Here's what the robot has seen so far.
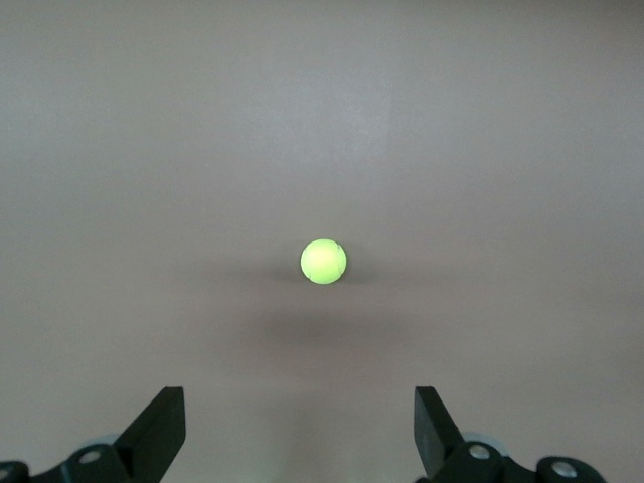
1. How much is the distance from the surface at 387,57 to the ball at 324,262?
29.6 cm
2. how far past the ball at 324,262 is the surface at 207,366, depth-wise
8.6 cm
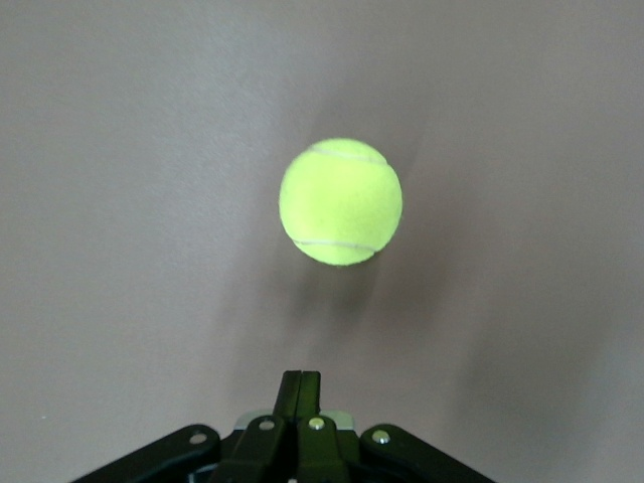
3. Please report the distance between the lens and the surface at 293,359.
23.9 cm
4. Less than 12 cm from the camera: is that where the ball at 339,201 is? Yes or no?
no
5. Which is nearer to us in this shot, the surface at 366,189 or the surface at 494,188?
the surface at 366,189
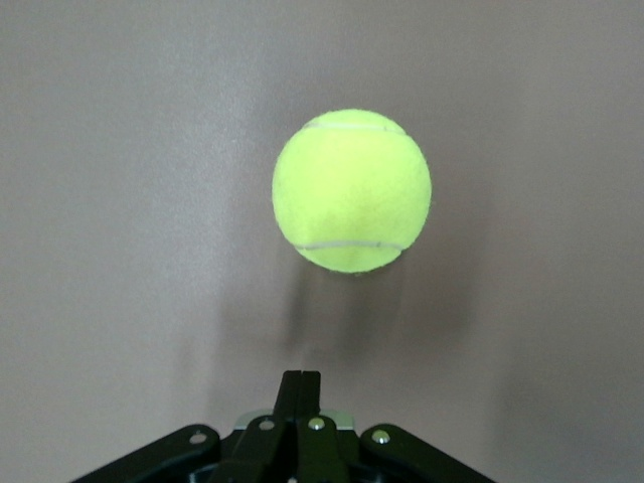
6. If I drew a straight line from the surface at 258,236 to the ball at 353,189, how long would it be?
6.4 cm
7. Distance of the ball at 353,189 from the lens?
13.6 cm
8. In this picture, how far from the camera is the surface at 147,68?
17.1 cm
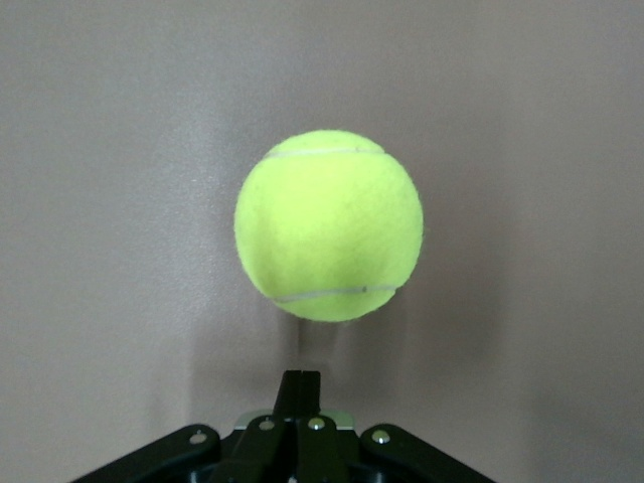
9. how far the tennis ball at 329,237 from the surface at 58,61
13.1 cm
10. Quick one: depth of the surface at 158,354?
15.8 cm
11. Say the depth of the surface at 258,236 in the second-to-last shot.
18.2 cm
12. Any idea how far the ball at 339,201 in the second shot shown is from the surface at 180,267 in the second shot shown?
10.5 cm
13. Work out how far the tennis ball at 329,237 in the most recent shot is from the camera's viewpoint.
11.2 cm
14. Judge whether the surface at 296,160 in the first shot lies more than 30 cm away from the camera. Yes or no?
yes
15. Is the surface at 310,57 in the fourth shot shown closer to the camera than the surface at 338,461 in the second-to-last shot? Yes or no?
no
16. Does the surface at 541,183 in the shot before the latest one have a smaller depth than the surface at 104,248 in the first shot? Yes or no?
yes
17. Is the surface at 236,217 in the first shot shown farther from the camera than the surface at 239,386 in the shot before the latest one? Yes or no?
yes
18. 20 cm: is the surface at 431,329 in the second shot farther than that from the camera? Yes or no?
yes
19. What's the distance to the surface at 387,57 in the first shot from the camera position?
53.7 cm
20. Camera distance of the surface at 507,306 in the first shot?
59.5 cm
